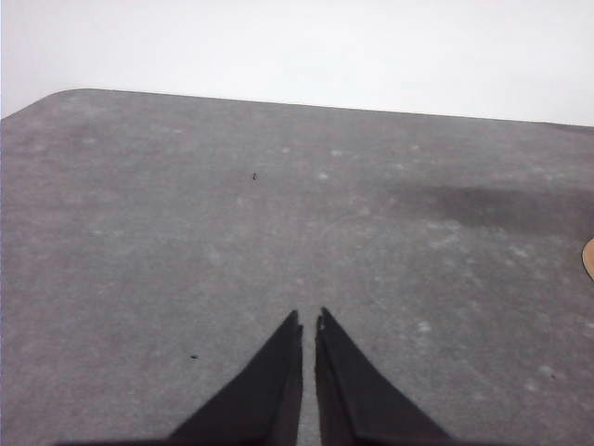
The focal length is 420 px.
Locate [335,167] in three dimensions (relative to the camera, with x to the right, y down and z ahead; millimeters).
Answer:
(31, -65, 500)

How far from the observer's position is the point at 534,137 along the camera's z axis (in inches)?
25.43

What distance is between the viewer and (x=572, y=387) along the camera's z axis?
0.840 feet

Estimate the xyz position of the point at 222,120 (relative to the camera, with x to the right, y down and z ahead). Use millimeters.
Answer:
(-125, -147, 610)

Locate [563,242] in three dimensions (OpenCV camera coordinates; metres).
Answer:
(0.238, 0.019, 0.396)

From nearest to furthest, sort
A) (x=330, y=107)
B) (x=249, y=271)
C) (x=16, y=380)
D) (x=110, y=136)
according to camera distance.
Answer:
(x=16, y=380) < (x=249, y=271) < (x=110, y=136) < (x=330, y=107)

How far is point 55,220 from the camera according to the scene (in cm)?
36.3

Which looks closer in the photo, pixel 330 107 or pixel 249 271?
pixel 249 271

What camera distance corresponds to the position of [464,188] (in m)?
0.48

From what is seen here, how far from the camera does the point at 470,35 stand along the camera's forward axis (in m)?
0.64

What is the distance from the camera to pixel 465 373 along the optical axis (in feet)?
0.85

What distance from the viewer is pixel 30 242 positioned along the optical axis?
1.103 feet

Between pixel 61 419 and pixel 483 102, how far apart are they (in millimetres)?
696

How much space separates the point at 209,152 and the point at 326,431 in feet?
1.47

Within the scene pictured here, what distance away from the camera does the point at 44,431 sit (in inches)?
8.24

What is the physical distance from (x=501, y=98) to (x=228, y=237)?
1.793ft

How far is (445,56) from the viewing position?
655mm

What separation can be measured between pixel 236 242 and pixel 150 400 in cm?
15.4

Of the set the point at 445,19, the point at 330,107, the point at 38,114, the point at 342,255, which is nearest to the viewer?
the point at 342,255

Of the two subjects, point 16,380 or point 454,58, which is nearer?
point 16,380

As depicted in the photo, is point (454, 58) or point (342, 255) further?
point (454, 58)

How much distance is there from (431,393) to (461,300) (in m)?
0.09

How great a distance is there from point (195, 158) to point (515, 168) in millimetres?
397
